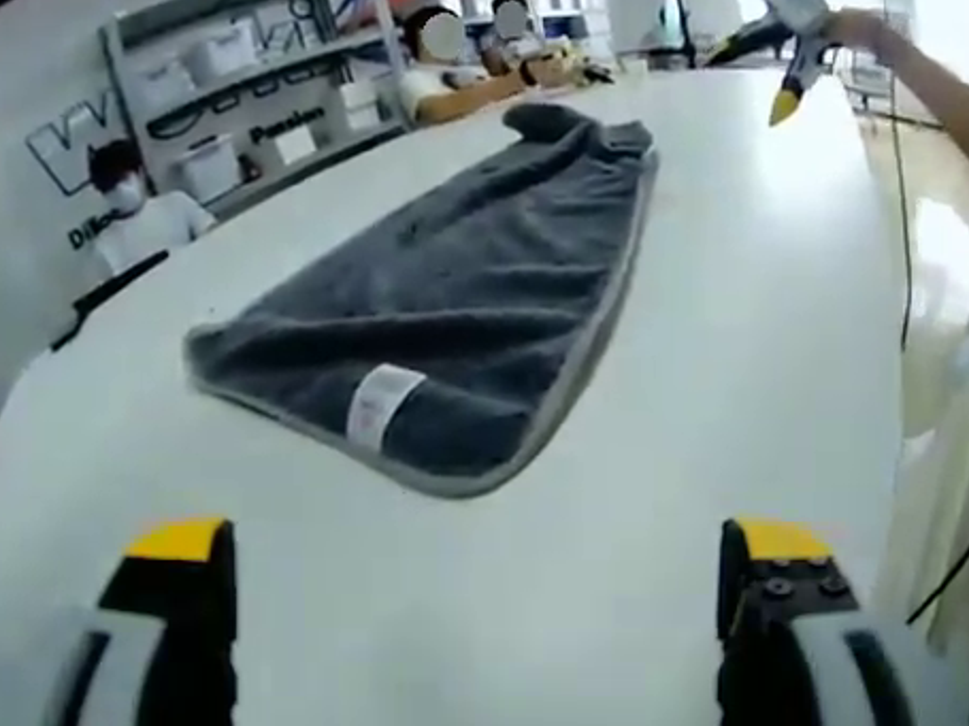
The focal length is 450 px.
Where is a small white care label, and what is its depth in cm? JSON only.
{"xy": [388, 384], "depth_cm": 24.2}
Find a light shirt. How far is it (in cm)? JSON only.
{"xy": [171, 220], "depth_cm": 136.9}
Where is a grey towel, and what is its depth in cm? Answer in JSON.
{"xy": [431, 348], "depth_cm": 27.0}
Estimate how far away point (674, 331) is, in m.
0.250
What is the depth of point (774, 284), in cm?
26.1
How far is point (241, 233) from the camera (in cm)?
77.7
